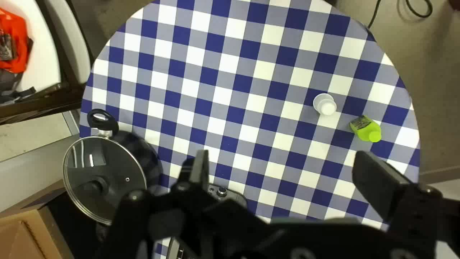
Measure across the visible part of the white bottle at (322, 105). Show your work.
Actual span ≈ 4.2 cm
Edges: (315, 109), (333, 100)
Span in the image = sqrt((333 - 315)^2 + (109 - 100)^2) = 20 px
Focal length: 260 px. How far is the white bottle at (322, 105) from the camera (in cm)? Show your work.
Distance from the camera = focal length * actual span / span in the image = 260 * 4.2 / 20 = 54.6 cm
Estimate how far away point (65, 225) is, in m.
0.972
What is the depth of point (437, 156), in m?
1.309
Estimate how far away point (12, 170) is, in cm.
111.5
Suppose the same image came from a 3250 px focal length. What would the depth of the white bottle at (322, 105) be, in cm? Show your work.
Distance from the camera = focal length * actual span / span in the image = 3250 * 4.2 / 20 = 682.5 cm
